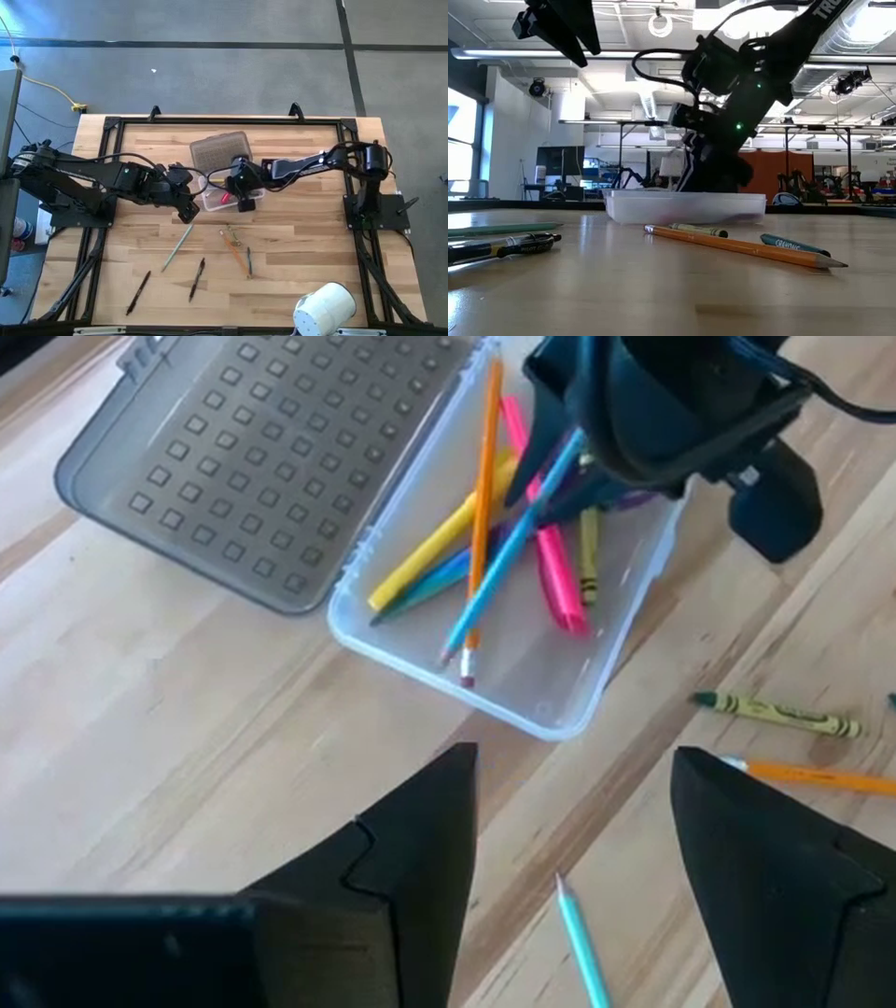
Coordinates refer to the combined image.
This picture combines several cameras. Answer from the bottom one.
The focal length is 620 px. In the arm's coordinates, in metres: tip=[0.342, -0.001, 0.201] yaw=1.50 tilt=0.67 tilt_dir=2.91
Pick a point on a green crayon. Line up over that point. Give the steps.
Green crayon: at (777, 712)
Spot straight below the gripper: (502, 835)
Error right in the image ≈ 0.143 m
Error up in the image ≈ 0.062 m
Image right, in the arm's axes = (cos(yaw), sin(yaw)) = (cos(1.50), sin(1.50)) = (0.071, 0.997)
Image up, in the arm's axes = (-sin(yaw), cos(yaw)) = (-0.997, 0.071)
Move = error right × image right + error up × image up = 0.143 × (0.071, 0.997) + 0.062 × (-0.997, 0.071) = (-0.052, 0.147) m
Goal = tip + move = (0.342, -0.001) + (-0.052, 0.147) = (0.290, 0.146) m
Length of the move = √((-0.052)² + 0.147²) = 0.156 m
Lined up before the move (within 0.02 m)? 0.156 ≥ 0.02, so no
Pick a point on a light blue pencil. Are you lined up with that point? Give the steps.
Light blue pencil: at (582, 942)
Spot straight below the gripper: (502, 835)
Error right in the image ≈ 0.038 m
Error up in the image ≈ -0.048 m
Image right, in the arm's axes = (cos(yaw), sin(yaw)) = (cos(1.50), sin(1.50)) = (0.071, 0.997)
Image up, in the arm's axes = (-sin(yaw), cos(yaw)) = (-0.997, 0.071)
Move = error right × image right + error up × image up = 0.038 × (0.071, 0.997) + (-0.048) × (-0.997, 0.071) = (0.051, 0.034) m
Goal = tip + move = (0.342, -0.001) + (0.051, 0.034) = (0.393, 0.033) m
Length of the move = √(0.051² + 0.034²) = 0.061 m
Lined up (within 0.02 m)? 0.061 ≥ 0.02, so no
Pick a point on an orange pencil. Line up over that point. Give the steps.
Orange pencil: at (891, 782)
Spot straight below the gripper: (502, 835)
Error right in the image ≈ 0.203 m
Error up in the image ≈ 0.026 m
Image right, in the arm's axes = (cos(yaw), sin(yaw)) = (cos(1.50), sin(1.50)) = (0.071, 0.997)
Image up, in the arm's axes = (-sin(yaw), cos(yaw)) = (-0.997, 0.071)
Move = error right × image right + error up × image up = 0.203 × (0.071, 0.997) + 0.026 × (-0.997, 0.071) = (-0.012, 0.204) m
Goal = tip + move = (0.342, -0.001) + (-0.012, 0.204) = (0.330, 0.203) m
Length of the move = √((-0.012)² + 0.204²) = 0.204 m
Lined up before the move (within 0.02 m)? 0.204 ≥ 0.02, so no
